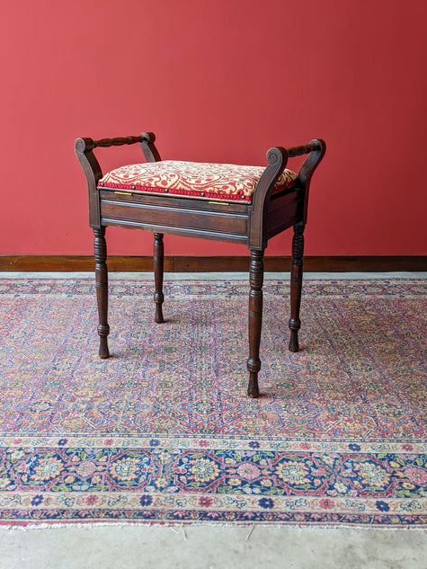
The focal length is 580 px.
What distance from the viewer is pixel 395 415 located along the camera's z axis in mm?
1847

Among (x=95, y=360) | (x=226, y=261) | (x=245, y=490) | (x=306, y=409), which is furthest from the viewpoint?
(x=226, y=261)

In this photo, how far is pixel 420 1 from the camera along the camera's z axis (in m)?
2.98

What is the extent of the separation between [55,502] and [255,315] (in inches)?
32.5

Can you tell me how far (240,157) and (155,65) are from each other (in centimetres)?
67

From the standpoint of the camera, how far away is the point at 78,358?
7.30 ft

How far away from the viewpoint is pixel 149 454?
163cm

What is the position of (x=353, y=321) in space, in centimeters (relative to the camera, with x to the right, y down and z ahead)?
(63, 16, 261)

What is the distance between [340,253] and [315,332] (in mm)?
961

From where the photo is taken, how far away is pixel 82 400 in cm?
192

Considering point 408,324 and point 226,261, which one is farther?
point 226,261

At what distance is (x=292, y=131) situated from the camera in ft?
10.3

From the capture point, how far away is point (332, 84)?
308cm

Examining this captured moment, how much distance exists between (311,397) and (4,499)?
101cm

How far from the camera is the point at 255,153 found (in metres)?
3.17

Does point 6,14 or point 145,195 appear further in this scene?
point 6,14

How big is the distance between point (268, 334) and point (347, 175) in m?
1.21

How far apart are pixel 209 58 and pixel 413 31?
1087mm

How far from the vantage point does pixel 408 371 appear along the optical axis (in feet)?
7.04

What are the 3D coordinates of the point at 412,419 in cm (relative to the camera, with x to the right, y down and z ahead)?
(62, 42, 183)

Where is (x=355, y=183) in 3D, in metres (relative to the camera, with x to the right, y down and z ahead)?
(0.79, -0.56, 3.22)

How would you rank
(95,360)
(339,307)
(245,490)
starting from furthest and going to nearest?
(339,307) > (95,360) > (245,490)
